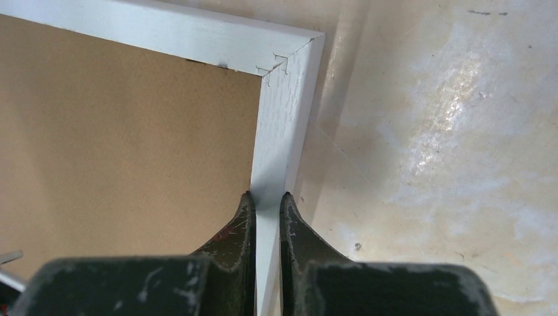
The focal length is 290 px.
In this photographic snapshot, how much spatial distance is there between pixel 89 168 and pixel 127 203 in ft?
0.117

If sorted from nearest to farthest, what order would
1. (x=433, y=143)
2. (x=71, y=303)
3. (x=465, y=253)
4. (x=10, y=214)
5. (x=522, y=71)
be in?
(x=71, y=303) < (x=522, y=71) < (x=433, y=143) < (x=465, y=253) < (x=10, y=214)

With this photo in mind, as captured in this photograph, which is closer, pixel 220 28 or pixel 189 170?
pixel 220 28

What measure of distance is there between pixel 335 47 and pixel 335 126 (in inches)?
1.45

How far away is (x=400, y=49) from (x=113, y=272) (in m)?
0.123

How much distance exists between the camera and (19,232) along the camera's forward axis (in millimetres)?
273

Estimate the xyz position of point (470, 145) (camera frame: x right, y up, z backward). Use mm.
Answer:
(84, 6, -124)

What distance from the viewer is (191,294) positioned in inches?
1.25

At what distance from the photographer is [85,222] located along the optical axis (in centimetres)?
22.8

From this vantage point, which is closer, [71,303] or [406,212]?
[71,303]

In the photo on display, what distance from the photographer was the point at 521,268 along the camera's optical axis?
5.59 inches

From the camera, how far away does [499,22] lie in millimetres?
102

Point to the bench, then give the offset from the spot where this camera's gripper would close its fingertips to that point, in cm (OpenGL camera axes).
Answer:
(428,131), offset (7.1, 3.3, 2.2)

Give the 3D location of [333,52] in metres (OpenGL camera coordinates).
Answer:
(0.024, 0.047, -0.125)

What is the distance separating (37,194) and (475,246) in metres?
0.314

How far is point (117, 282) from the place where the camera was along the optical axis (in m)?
0.032

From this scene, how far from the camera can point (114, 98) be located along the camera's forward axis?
0.533 ft

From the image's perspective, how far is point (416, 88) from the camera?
12.1cm
